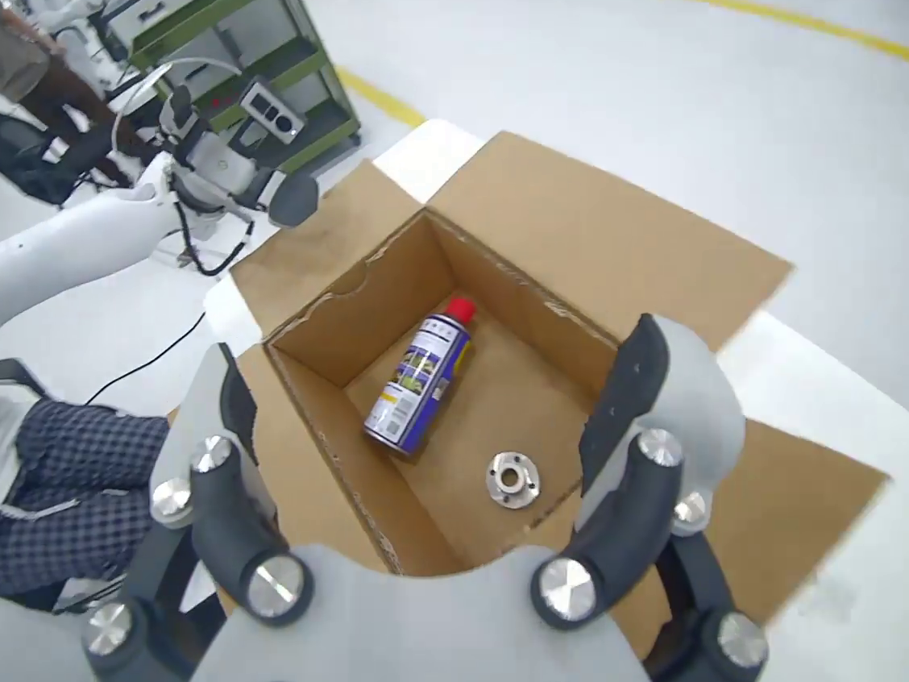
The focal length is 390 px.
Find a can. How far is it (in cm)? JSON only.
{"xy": [406, 407], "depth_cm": 42.2}
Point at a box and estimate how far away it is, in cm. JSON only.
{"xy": [560, 253], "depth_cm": 33.1}
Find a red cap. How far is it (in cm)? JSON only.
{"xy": [460, 309], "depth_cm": 48.4}
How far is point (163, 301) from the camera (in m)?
1.681
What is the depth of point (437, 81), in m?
2.005
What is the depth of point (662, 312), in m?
0.279
